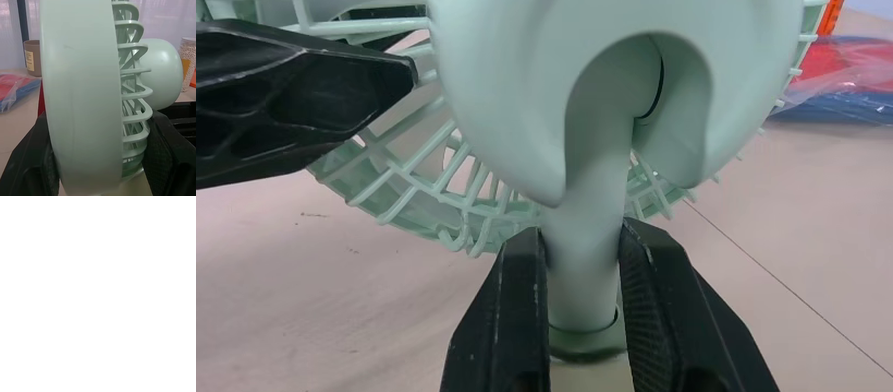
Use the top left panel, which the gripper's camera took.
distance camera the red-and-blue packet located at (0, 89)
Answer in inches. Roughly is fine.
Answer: 15 inches
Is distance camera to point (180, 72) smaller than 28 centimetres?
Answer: Yes
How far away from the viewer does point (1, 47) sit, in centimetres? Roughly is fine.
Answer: 63 centimetres
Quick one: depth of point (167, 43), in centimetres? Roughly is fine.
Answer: 12 centimetres
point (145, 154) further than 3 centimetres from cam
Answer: Yes
